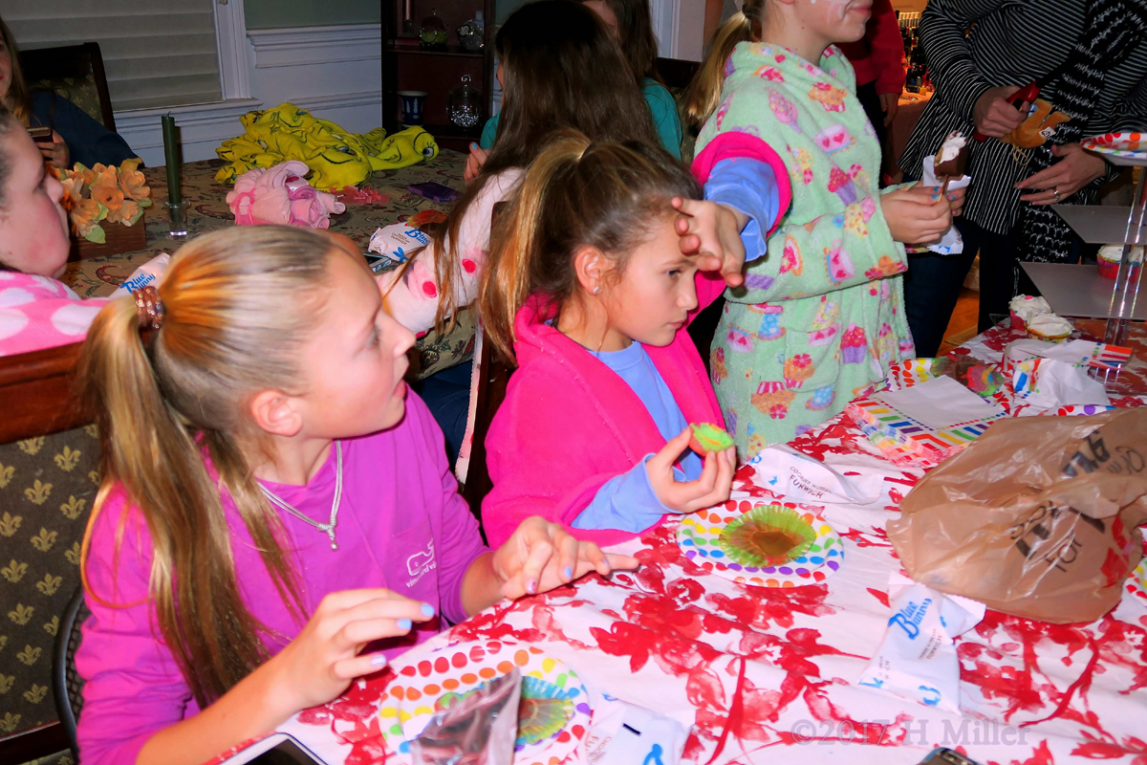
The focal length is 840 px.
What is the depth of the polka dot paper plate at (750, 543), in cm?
106.6
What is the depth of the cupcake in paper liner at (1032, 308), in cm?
171.4
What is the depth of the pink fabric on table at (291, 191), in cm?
231.4
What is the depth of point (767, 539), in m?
1.097
